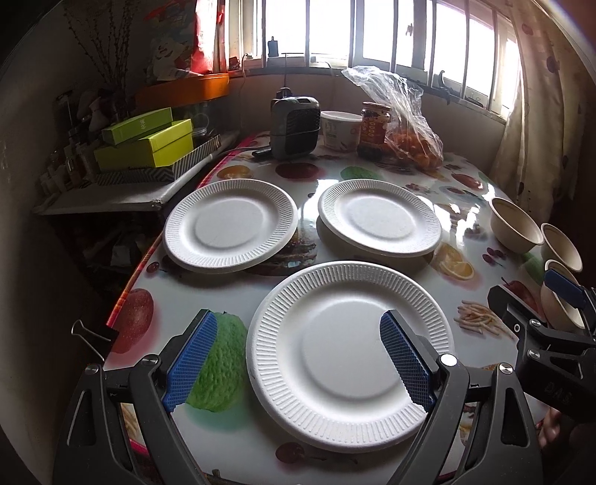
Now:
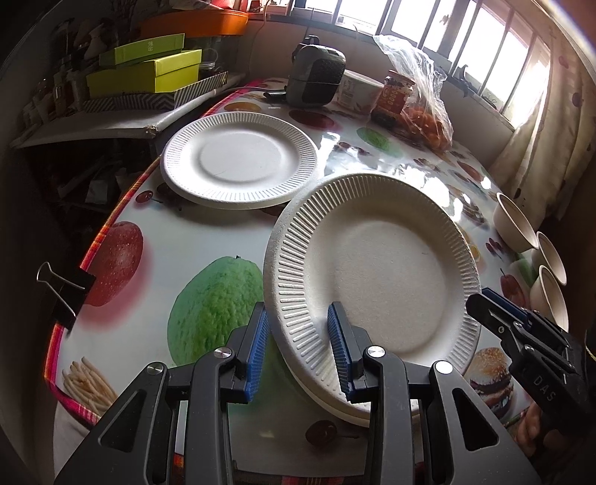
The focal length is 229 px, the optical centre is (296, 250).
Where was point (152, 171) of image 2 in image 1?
[157, 245]
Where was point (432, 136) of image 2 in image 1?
[420, 156]
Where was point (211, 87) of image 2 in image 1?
[206, 153]
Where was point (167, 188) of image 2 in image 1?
[169, 259]
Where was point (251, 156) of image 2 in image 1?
[238, 222]
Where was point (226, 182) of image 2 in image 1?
[216, 250]
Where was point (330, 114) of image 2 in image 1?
[316, 160]
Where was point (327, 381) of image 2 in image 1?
[278, 407]
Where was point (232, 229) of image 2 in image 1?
[221, 289]
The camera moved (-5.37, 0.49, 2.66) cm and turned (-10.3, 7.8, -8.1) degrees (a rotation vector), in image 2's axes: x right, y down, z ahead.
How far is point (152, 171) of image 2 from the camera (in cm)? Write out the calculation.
In image 1: (157, 245)
Lens distortion: too large to triangulate
Depth by eye ≈ 20.2 cm
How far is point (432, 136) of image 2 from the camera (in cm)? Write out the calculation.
In image 1: (420, 156)
Lens distortion: too large to triangulate
Depth by eye ≈ 42.4 cm
